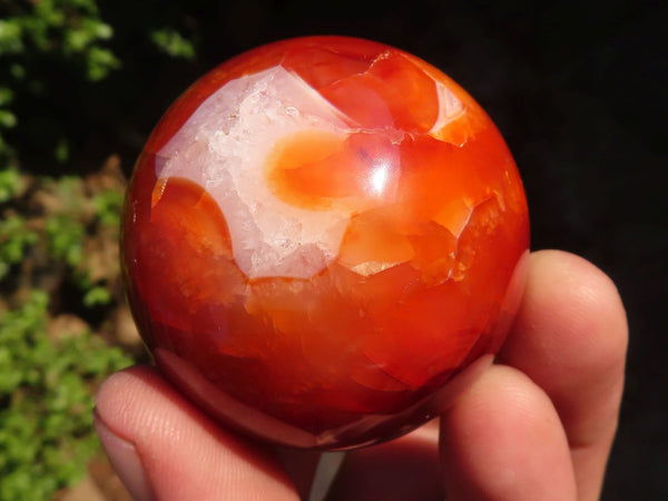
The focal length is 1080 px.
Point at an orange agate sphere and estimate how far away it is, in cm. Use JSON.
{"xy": [323, 241], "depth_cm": 13.1}
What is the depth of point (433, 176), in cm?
13.5
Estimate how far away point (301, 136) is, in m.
0.14
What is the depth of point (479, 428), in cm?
15.7
